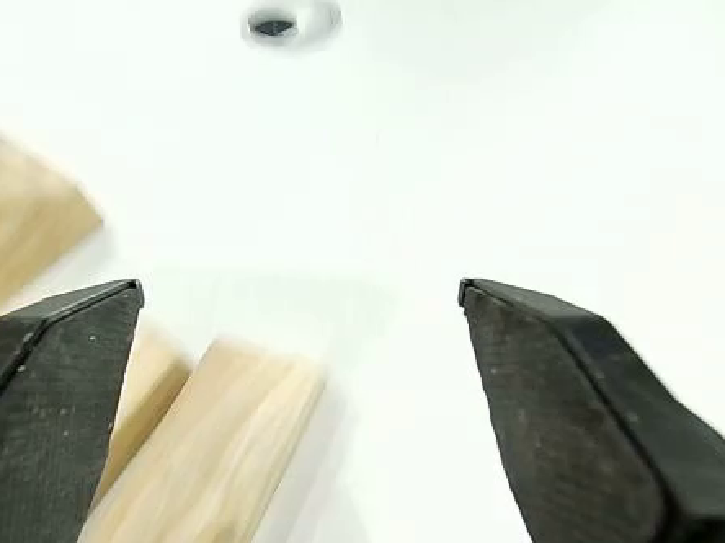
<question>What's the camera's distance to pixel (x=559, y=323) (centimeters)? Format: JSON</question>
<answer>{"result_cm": 7.4}</answer>
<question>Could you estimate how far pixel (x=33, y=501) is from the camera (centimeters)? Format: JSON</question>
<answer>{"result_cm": 6.1}</answer>
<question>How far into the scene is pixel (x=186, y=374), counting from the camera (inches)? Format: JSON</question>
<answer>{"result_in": 6.8}</answer>
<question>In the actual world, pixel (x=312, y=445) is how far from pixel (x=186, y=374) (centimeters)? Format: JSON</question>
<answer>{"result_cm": 5.2}</answer>
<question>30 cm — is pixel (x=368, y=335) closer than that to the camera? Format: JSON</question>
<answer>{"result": true}</answer>
